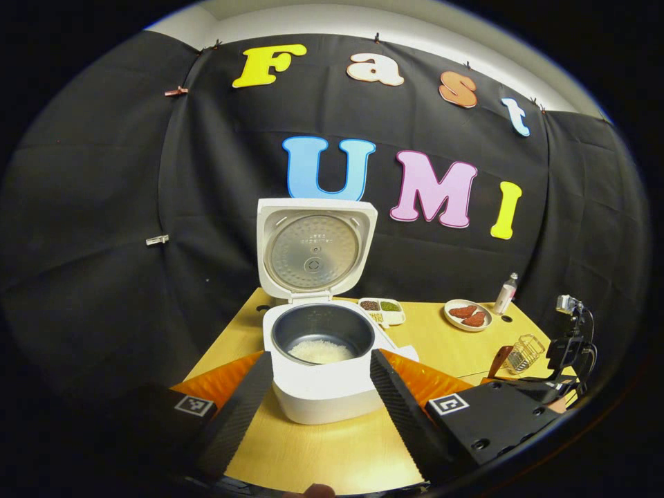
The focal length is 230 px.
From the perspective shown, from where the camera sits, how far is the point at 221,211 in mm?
755

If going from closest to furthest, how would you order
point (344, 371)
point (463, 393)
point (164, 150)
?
point (463, 393) < point (344, 371) < point (164, 150)

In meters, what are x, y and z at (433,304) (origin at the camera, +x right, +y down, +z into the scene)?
(0.402, 0.244, 0.781)

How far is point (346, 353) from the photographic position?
0.460 m

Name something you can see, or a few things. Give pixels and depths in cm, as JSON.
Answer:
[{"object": "white rice cooker", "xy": [321, 387], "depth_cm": 23.5}]

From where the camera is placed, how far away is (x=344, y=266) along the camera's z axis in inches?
19.49

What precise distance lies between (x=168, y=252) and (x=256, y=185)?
0.484 metres

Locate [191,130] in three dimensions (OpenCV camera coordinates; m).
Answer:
(-0.545, -0.547, 0.629)

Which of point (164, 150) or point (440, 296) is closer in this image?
point (164, 150)

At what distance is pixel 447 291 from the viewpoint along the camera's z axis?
0.842 m

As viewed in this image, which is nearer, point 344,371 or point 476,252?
point 344,371

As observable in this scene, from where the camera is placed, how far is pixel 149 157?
1.801 feet

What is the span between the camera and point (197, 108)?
1.956 ft

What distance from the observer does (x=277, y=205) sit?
374mm

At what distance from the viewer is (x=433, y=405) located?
6.2 centimetres

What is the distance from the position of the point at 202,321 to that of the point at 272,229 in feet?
2.594

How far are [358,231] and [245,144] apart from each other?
59.6 centimetres

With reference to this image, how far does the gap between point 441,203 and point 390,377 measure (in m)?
0.815
